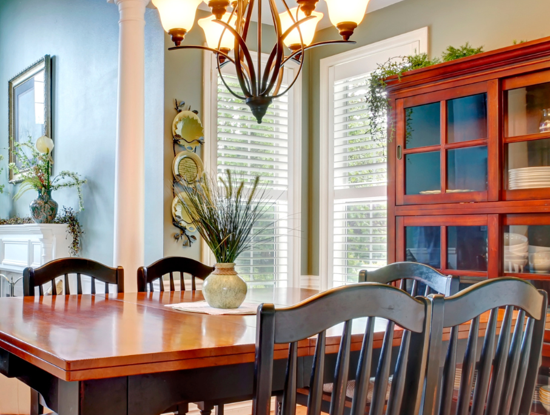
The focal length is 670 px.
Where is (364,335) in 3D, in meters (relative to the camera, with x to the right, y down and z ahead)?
(0.19, 0.28, 1.45)

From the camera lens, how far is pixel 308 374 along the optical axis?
5.95ft

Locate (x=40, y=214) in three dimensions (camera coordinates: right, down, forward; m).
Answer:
(-1.83, 0.06, 5.09)

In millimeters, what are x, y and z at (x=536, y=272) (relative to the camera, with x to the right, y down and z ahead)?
(1071, 275, 2864)

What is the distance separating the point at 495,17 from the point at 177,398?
2.85 m

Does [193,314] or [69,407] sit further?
[193,314]

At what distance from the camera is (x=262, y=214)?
4337 mm

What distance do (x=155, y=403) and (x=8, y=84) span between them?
5879mm

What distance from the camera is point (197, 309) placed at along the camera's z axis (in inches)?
87.1

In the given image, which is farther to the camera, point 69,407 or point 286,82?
point 286,82

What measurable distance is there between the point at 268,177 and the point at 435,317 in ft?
9.95

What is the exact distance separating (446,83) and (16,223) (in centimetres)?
383

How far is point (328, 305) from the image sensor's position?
1282 millimetres

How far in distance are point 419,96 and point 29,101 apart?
4.00m

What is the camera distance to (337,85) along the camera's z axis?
4436 mm

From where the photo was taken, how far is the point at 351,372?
2282 millimetres

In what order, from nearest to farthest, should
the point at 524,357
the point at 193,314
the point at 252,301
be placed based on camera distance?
1. the point at 524,357
2. the point at 193,314
3. the point at 252,301

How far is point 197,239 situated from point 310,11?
6.79 feet

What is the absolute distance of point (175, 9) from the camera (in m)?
2.33

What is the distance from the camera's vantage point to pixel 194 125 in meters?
4.02

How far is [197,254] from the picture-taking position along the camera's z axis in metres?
4.10

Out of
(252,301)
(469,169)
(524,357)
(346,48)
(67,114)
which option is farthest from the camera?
(67,114)

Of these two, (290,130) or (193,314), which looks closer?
(193,314)
